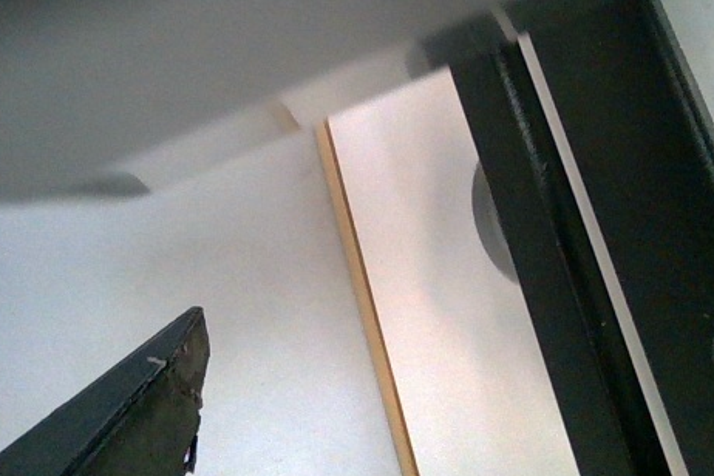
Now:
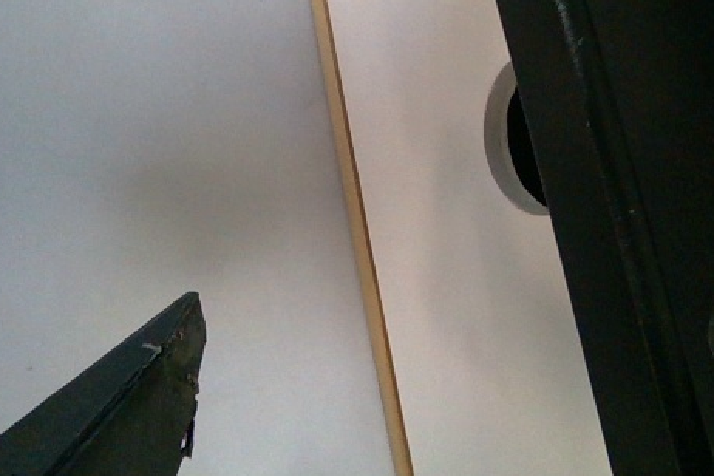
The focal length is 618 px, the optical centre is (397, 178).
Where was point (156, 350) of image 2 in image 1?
on the gripper
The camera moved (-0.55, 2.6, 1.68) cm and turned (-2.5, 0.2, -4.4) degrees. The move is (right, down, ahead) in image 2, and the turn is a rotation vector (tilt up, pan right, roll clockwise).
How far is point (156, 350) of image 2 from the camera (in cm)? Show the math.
Same point in image 1: it moves with the camera, so can't triangulate
Depth by eye ≈ 8.3 cm
